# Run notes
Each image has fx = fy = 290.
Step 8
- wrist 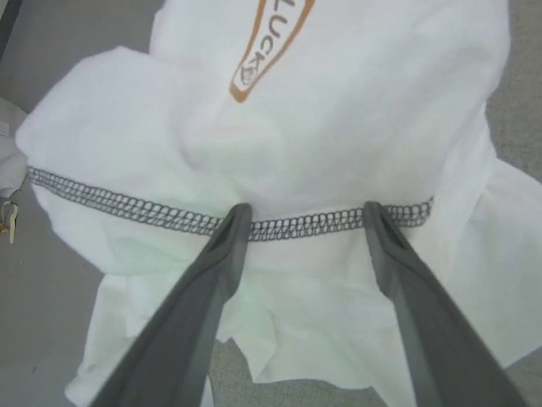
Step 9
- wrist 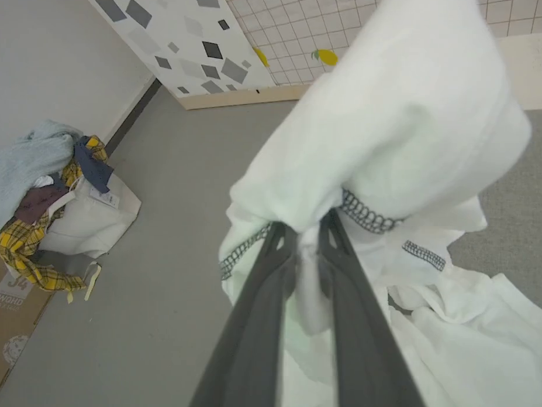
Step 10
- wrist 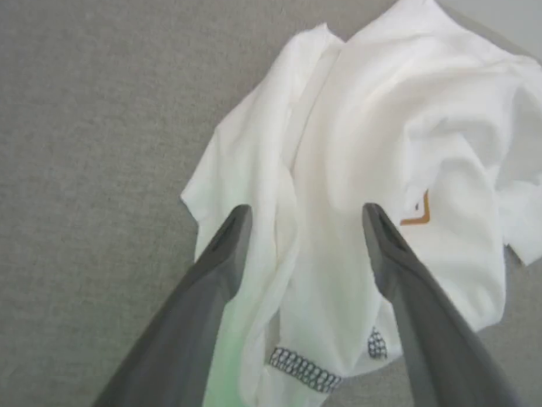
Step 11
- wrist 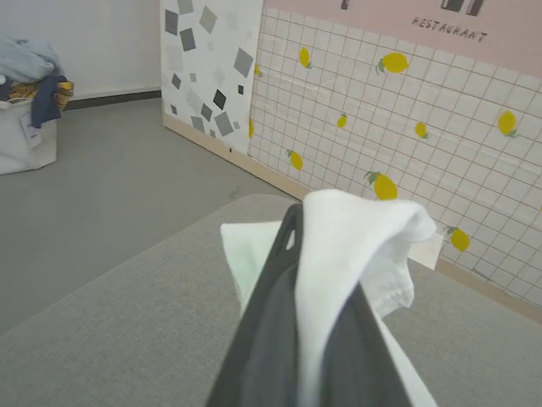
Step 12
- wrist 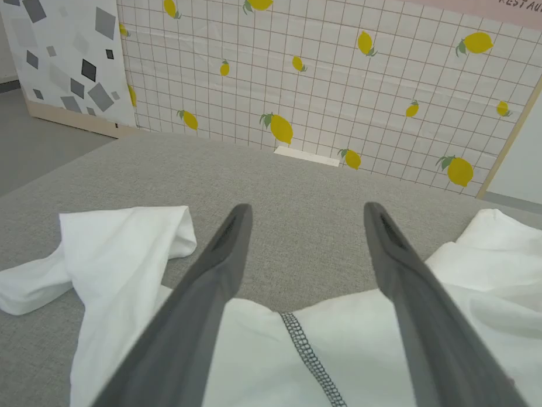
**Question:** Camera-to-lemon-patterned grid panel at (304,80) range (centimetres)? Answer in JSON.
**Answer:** {"value_cm": 84.4}

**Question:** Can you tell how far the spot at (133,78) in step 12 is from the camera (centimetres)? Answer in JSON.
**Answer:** {"value_cm": 102.4}

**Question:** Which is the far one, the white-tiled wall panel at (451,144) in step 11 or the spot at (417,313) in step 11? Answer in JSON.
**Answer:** {"value": "white-tiled wall panel at (451,144) in step 11"}

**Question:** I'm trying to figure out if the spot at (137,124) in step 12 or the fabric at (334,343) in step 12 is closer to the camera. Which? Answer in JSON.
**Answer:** {"value": "fabric at (334,343) in step 12"}

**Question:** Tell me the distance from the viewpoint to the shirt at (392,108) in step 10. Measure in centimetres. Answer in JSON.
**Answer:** {"value_cm": 14.6}

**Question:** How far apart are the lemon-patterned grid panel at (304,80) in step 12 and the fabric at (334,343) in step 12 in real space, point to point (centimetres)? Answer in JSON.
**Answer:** {"value_cm": 82.2}

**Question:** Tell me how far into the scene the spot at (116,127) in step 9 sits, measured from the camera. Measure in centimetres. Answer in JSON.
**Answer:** {"value_cm": 152.8}

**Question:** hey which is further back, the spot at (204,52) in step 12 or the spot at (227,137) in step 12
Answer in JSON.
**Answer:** {"value": "spot at (227,137) in step 12"}

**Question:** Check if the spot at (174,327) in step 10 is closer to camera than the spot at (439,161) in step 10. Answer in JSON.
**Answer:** {"value": true}

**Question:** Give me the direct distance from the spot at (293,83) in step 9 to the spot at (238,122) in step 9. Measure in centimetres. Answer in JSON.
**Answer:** {"value_cm": 29.6}

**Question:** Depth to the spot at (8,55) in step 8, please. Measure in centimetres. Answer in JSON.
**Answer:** {"value_cm": 120.0}

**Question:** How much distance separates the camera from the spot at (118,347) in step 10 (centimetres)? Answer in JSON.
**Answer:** {"value_cm": 12.7}

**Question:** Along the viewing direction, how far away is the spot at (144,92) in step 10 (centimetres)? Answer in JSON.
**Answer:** {"value_cm": 15.6}

